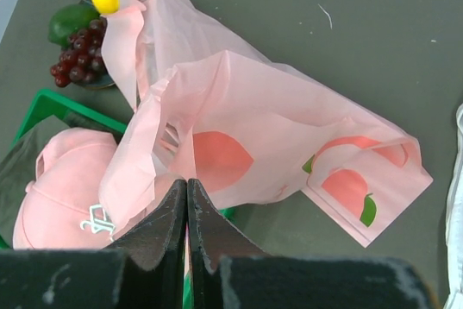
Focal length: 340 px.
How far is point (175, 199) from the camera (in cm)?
11.5
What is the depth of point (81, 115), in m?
0.49
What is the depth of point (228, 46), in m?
0.36
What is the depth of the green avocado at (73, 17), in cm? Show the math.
Physical span ≈ 8.5 cm
Opposite edges: (49, 40), (87, 5)
Apparent span = √((87 − 49)² + (40 − 5)²) = 52 px
Depth = focal length × physical span ÷ apparent span = 340 × 8.5 ÷ 52 = 55.6 cm
